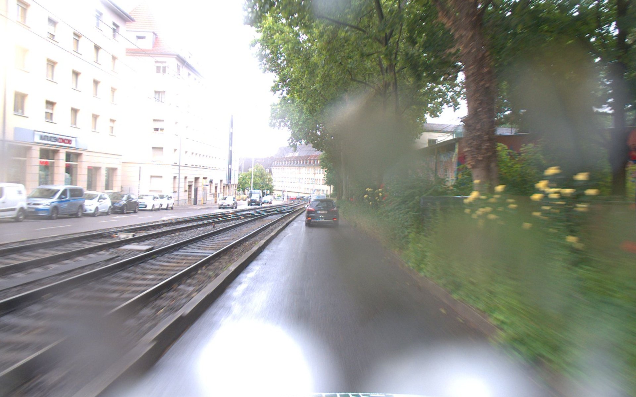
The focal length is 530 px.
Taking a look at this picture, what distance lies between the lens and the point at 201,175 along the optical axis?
72688 millimetres

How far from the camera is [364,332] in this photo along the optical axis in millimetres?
6993

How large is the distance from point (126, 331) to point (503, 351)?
15.0 feet

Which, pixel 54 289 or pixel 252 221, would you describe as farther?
pixel 252 221

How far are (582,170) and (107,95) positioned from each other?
41.5m

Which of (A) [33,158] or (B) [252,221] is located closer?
(B) [252,221]

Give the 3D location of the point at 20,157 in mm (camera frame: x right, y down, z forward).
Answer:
(-19641, -2337, 34698)

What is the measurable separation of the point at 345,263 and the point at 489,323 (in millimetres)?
7479

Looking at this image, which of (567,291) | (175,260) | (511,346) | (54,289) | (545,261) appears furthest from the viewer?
(175,260)

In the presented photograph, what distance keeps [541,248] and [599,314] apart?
2304 mm

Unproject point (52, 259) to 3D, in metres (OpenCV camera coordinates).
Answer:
(-6.87, 1.55, 13.57)

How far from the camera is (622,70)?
17088mm

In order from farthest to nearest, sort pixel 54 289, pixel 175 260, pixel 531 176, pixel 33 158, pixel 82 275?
1. pixel 33 158
2. pixel 531 176
3. pixel 175 260
4. pixel 82 275
5. pixel 54 289

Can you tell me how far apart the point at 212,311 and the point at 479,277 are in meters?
3.81

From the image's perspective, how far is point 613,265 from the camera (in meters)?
7.17

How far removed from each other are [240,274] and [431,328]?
4796 millimetres

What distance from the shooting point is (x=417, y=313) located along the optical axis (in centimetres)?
804

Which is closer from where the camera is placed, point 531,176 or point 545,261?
point 545,261

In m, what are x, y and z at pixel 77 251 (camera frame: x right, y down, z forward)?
(-6.96, 1.52, 15.13)

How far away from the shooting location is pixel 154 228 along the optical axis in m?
23.3

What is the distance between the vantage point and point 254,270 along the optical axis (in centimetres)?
1232

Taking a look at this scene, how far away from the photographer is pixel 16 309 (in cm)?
792

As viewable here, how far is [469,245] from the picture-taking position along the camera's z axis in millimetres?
8700
